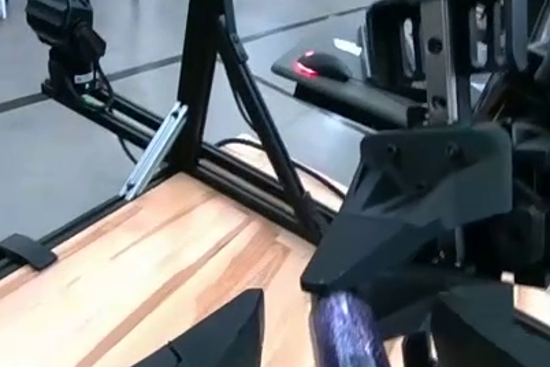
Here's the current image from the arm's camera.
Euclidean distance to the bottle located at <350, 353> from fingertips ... 13 mm
